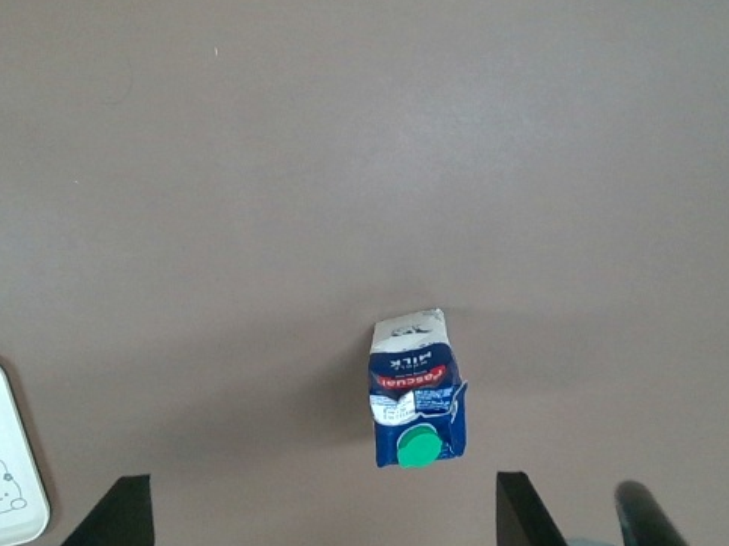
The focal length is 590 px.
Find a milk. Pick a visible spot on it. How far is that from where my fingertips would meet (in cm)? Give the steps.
Where the fingertips would meet: at (324, 483), depth ~ 16.4 cm
Milk: at (415, 404), depth ~ 43.2 cm
Ahead = object depth - fingertip depth = 43.2 - 16.4 = 26.8 cm
Right of the fingertips ~ 5.0 cm
Down from the fingertips ~ 3.9 cm
Total distance = sqrt(ahead**2 + right**2 + down**2) = sqrt(26.8**2 + 5.0**2 + 3.9**2) = 27.5 cm
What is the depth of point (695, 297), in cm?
61.5
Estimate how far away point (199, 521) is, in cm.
66.1
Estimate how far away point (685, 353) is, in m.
0.622
